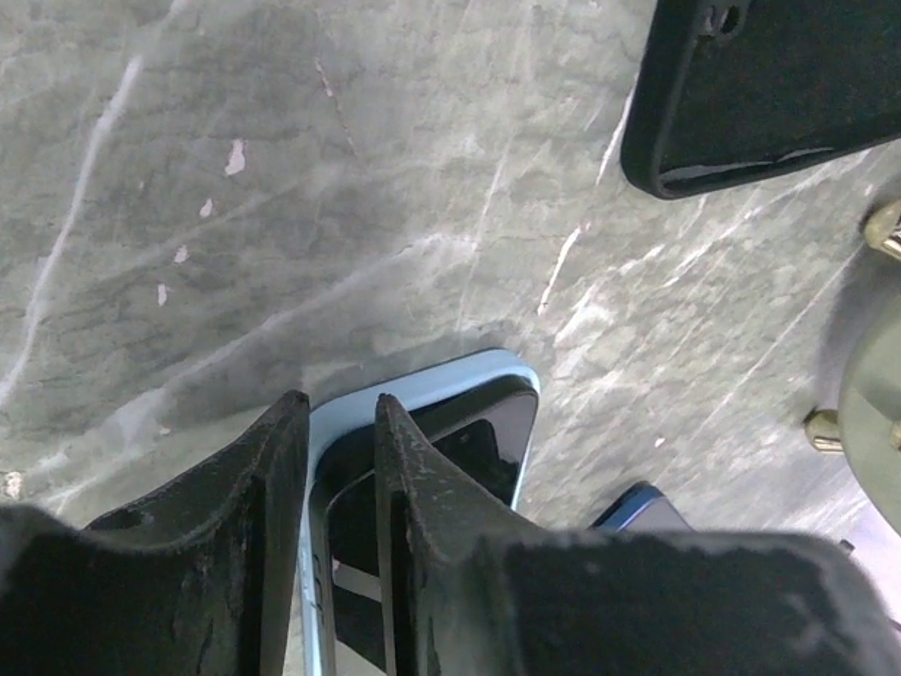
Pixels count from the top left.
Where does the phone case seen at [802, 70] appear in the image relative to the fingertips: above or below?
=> Above.
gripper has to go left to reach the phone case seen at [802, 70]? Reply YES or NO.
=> NO.
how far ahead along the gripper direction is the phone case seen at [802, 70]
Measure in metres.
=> Approx. 0.09 metres.
